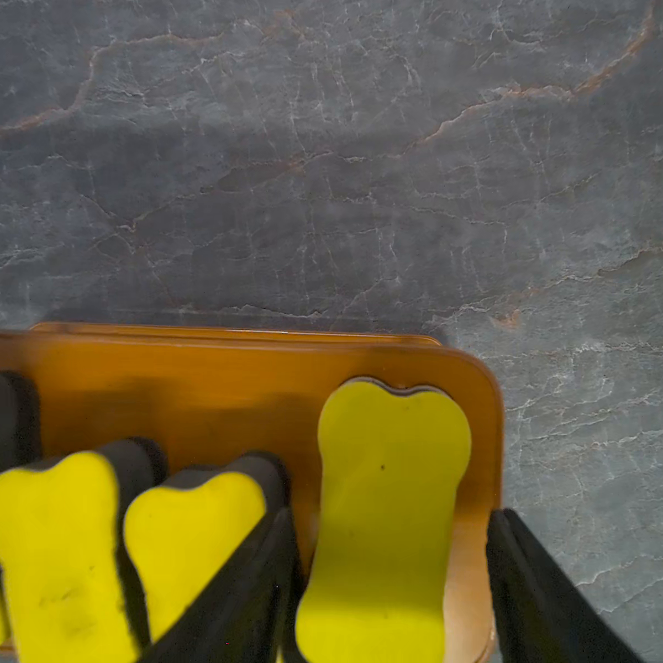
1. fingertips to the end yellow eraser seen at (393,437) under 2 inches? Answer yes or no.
Yes
